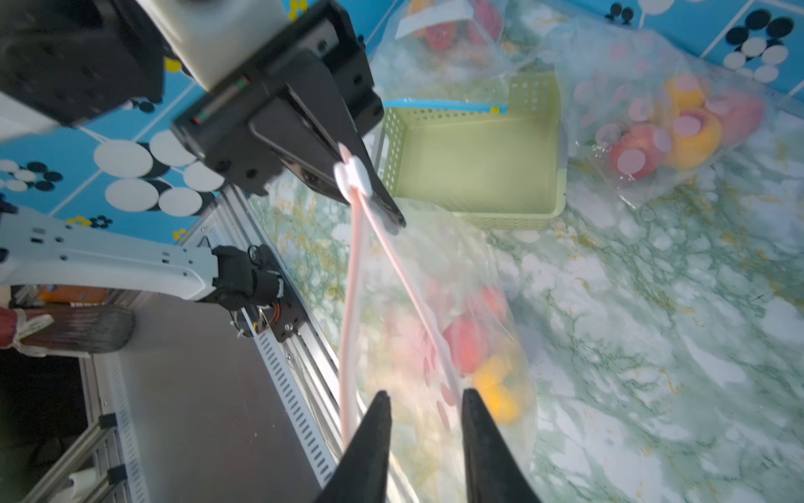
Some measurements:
Verify: TCP axis passes within 50 millimetres of the light green basket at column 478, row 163. Answer: No
Where does the bag at column 657, row 110 sit relative to the end effector, in its frame, along all three axes? Don't use digits. Answer: Right two hundred eighty-eight millimetres / up seventy-two millimetres / forward three hundred fifteen millimetres
How far forward, along the gripper's axis, is the light green basket from the tips of the jaws? Don't use digits. Answer: Four hundred thirty-five millimetres
